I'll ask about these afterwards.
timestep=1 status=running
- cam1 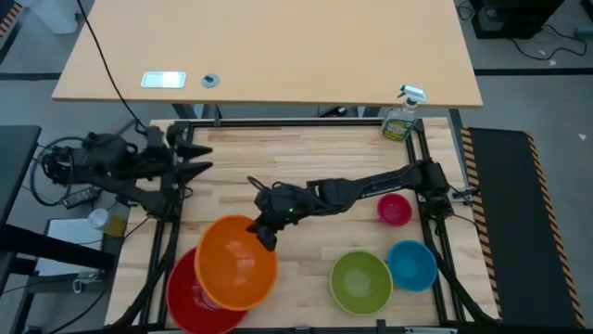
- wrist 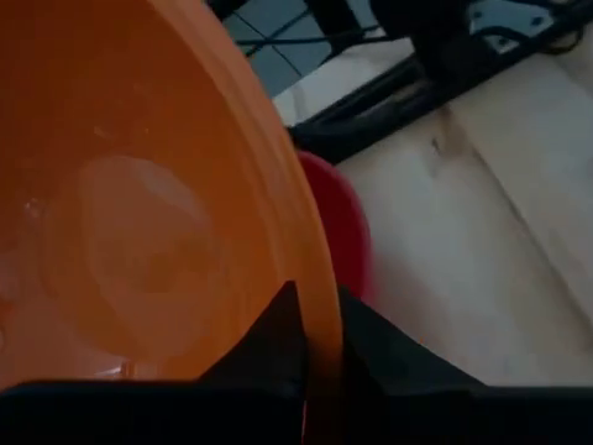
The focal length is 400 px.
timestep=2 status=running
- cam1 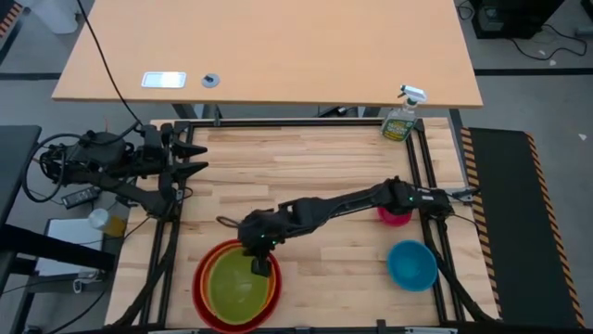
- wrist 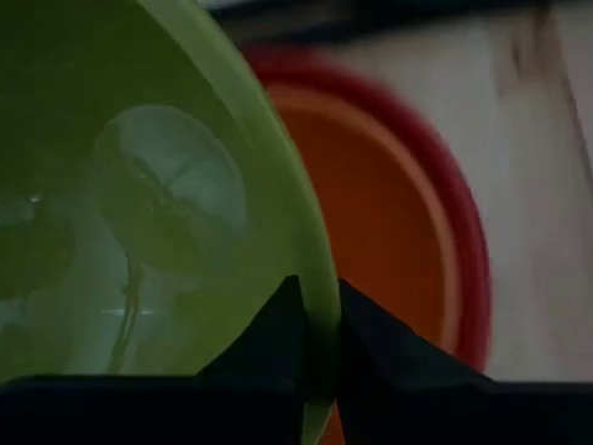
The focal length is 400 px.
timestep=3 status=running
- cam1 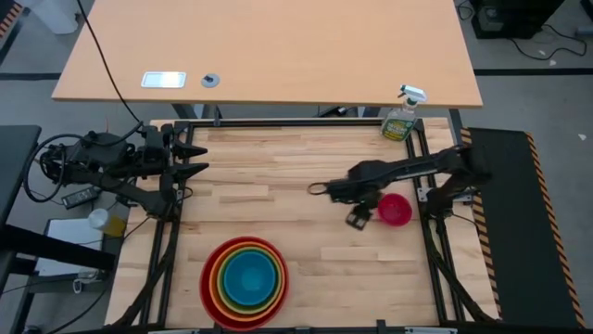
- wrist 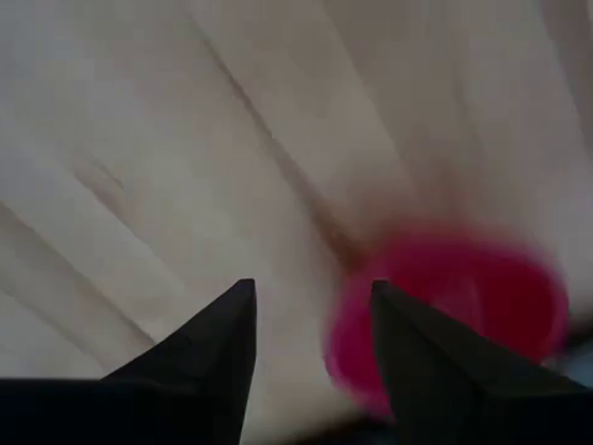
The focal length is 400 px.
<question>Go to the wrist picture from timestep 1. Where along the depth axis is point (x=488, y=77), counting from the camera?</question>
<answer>397 mm</answer>
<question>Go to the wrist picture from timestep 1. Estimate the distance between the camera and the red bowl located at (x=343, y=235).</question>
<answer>288 mm</answer>
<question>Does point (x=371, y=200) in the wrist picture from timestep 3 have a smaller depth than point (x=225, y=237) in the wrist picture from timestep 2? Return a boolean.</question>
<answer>False</answer>
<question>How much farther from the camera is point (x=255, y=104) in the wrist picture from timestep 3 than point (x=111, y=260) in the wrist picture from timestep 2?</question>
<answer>32 mm</answer>
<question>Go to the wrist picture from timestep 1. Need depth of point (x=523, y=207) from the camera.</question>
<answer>329 mm</answer>
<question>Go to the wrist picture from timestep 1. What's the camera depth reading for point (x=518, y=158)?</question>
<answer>351 mm</answer>
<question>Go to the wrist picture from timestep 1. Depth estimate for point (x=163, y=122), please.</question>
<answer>126 mm</answer>
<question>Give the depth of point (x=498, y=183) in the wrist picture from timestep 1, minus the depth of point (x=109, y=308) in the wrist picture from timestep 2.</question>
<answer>201 mm</answer>
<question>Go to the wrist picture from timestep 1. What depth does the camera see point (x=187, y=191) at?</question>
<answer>135 mm</answer>
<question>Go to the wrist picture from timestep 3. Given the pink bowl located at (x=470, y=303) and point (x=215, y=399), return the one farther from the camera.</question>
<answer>The pink bowl located at (x=470, y=303)</answer>
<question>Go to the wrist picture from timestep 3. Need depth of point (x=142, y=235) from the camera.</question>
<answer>212 mm</answer>
